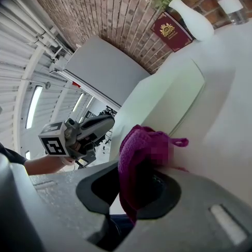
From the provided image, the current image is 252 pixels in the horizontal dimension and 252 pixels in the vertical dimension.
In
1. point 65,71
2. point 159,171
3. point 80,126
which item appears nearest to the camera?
point 159,171

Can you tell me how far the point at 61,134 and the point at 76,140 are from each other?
0.124 feet

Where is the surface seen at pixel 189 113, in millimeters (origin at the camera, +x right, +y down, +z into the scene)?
(116, -23, 118)

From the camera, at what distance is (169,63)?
0.335 meters

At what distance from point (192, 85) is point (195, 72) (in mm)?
52

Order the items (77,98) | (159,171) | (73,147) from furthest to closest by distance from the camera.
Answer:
(77,98)
(73,147)
(159,171)

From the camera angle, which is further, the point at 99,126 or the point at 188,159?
the point at 99,126

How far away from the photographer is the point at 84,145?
0.637 ft

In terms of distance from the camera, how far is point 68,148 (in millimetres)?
157

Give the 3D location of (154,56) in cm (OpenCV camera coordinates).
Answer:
(25.7, -63.6, 54.0)

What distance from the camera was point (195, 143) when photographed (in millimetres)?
87

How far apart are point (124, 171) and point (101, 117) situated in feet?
0.551

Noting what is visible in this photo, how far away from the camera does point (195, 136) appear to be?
0.091m

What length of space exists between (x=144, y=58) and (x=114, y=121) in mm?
854

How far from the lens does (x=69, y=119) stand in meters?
0.196

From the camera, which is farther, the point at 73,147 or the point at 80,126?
the point at 80,126

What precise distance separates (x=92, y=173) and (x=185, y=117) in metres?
0.163

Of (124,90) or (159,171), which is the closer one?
(159,171)

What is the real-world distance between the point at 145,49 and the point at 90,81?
24.30 inches

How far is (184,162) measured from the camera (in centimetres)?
9.3

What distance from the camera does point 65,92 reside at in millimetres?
2709

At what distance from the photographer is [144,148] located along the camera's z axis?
0.296ft

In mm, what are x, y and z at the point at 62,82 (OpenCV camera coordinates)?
(-2477, -1611, 2296)
